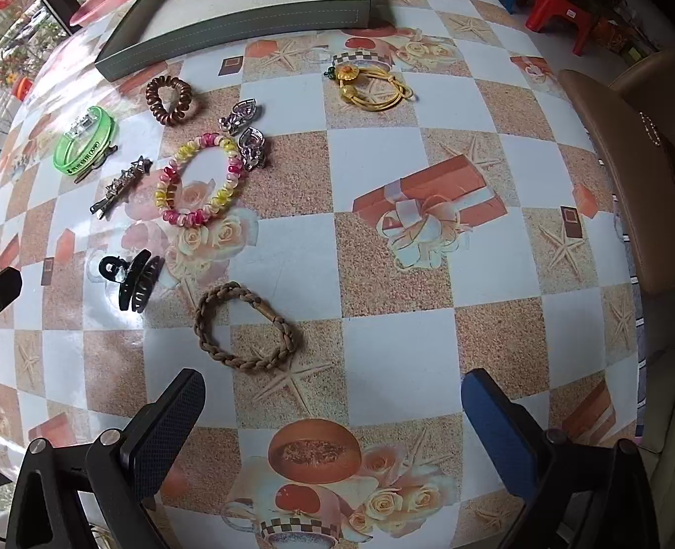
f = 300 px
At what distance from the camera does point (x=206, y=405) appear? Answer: Roughly 16.0 cm.
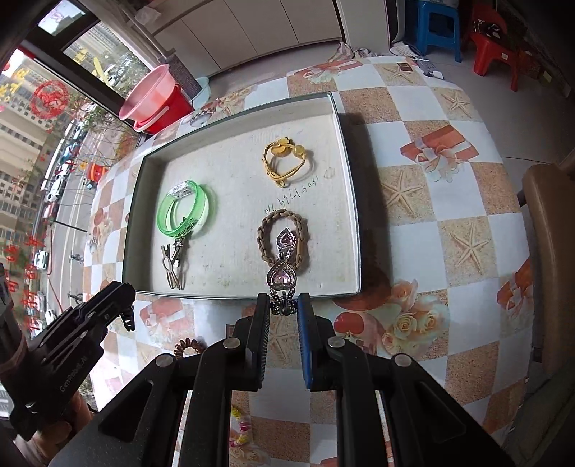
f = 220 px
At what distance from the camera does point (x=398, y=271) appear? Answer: Roughly 17.6 cm.
